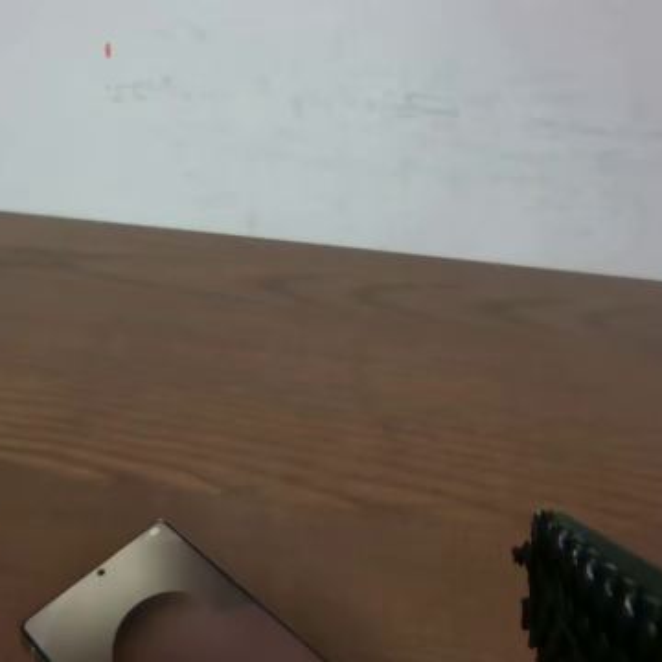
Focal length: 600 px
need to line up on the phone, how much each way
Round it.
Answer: 2 inches left and 6 inches down in the end effector's frame.
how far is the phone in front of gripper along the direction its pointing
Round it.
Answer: 4 inches more.
